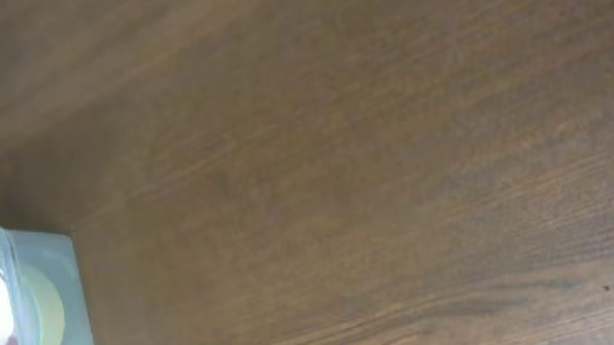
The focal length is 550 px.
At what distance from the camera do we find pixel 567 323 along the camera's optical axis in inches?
14.51

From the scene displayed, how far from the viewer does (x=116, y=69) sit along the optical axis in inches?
17.82

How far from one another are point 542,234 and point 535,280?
30 mm

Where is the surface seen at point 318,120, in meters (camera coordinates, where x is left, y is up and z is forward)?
(-0.007, 0.038, 0.414)

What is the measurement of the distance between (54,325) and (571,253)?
37.6cm

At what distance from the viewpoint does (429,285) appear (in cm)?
38.7

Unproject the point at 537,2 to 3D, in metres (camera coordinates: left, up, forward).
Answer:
(-0.150, 0.111, 0.393)

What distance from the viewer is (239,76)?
1.410 ft

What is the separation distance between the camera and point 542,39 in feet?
1.280

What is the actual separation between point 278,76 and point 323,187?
0.092 metres

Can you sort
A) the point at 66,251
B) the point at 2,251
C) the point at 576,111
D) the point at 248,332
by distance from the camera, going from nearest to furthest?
the point at 2,251 → the point at 576,111 → the point at 248,332 → the point at 66,251

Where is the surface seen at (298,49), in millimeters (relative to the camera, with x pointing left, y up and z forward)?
(8, 92, 422)

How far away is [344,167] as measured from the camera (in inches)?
16.01

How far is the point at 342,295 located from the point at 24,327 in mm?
228

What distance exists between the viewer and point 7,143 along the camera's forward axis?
0.469m

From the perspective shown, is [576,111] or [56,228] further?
[56,228]

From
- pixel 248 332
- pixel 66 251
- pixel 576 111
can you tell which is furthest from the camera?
pixel 66 251

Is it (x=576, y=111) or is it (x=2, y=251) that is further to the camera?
(x=576, y=111)

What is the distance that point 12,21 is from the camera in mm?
480

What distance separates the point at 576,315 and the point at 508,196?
0.086m

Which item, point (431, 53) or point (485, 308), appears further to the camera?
point (431, 53)

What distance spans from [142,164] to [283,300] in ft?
0.527

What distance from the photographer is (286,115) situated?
0.419 metres
